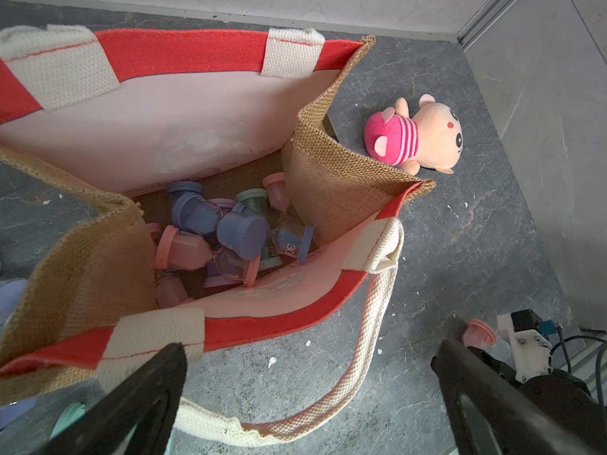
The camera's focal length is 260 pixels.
If a wipe transition reveals the image starting from the left edge, is the gripper revealed before or after the plush doll?
before

If a perception system reported the plush doll's side relative to the gripper in the camera view with left and right swapped by a bug, which side would it report, left or right?
left

With sorted(objs, key=lambda o: o.x), would the bag at pixel <122, 111> appear after or before a detection at the image's centre column?
before

